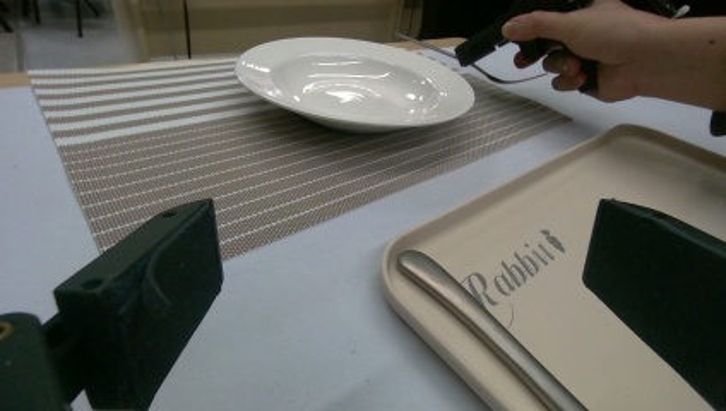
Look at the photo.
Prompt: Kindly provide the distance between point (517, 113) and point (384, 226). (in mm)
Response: 266

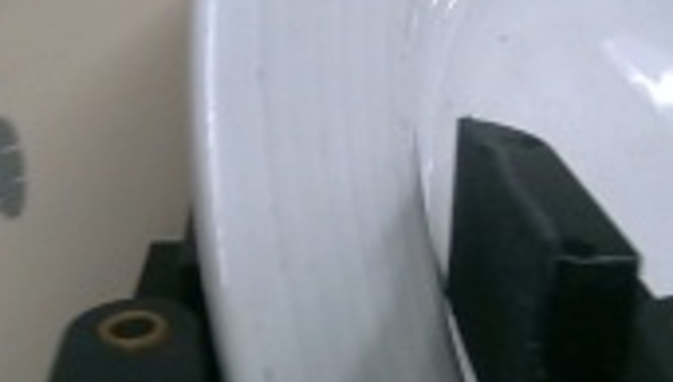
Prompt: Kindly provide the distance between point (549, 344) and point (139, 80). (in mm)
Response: 77

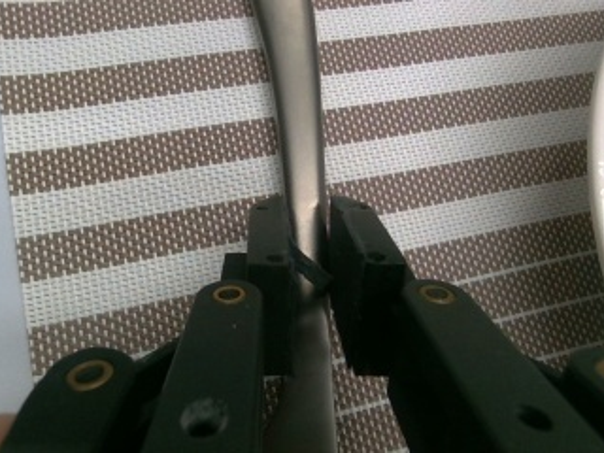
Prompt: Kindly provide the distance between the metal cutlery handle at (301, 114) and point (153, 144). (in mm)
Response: 42

